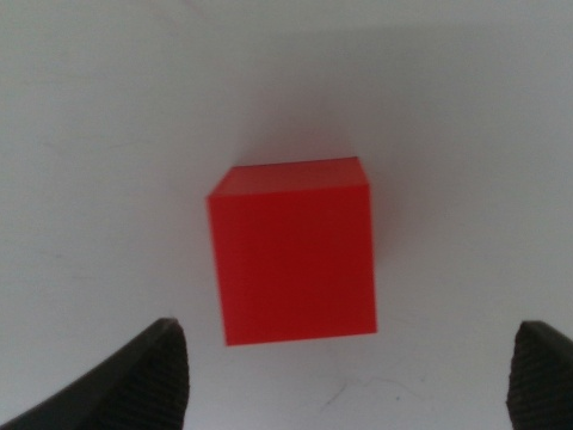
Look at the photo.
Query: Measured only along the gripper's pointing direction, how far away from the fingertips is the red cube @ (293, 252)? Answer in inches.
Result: Only counting the approach direction, the red cube @ (293, 252) is forward of the fingertip plane by 1.8 inches.
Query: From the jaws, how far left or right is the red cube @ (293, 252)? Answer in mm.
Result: The side offset from the fingertips to the red cube @ (293, 252) works out to 15 millimeters to the left.
